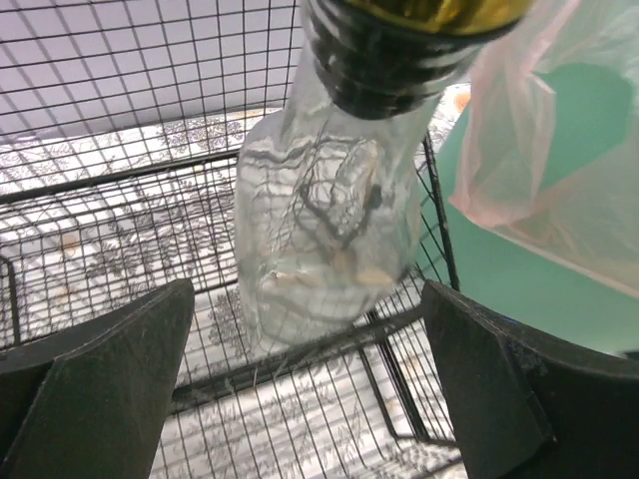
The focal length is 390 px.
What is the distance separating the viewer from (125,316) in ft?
0.336

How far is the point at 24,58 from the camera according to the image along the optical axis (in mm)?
283

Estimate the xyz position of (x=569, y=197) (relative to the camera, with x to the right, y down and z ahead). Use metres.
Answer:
(0.108, -0.019, 0.162)

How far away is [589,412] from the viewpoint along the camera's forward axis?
0.199 ft

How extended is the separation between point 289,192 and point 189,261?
0.805 ft

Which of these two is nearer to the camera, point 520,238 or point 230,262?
point 520,238

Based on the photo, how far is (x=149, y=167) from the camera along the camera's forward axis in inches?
5.58

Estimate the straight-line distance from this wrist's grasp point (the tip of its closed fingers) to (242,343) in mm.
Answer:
178

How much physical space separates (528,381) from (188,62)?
13.52 inches

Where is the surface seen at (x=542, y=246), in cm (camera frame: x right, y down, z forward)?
(11.0, 0.2, 18.6)

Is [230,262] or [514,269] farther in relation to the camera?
[230,262]

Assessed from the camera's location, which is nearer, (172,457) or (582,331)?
(582,331)

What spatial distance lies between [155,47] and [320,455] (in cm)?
33.6

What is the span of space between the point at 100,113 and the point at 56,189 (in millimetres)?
261

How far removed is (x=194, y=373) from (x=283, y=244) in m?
0.219

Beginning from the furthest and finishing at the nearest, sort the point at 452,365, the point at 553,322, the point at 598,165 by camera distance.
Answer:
1. the point at 553,322
2. the point at 598,165
3. the point at 452,365

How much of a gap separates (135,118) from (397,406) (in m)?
0.345

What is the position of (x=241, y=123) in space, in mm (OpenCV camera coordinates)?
(-71, -120, 392)

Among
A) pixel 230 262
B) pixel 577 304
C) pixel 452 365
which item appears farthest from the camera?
pixel 230 262

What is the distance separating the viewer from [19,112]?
0.320 metres

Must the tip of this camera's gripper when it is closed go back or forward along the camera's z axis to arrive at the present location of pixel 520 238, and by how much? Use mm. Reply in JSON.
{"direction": "forward", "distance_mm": 40}

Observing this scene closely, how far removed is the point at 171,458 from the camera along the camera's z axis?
27.0 centimetres

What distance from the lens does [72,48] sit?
287 mm

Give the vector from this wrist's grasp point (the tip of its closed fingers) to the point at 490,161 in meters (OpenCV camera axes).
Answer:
(0.083, -0.055, 0.028)

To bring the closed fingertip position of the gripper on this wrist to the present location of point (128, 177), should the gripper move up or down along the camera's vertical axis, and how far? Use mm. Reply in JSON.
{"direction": "up", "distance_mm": 42}

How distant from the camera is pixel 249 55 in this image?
343 mm

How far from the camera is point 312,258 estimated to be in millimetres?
116
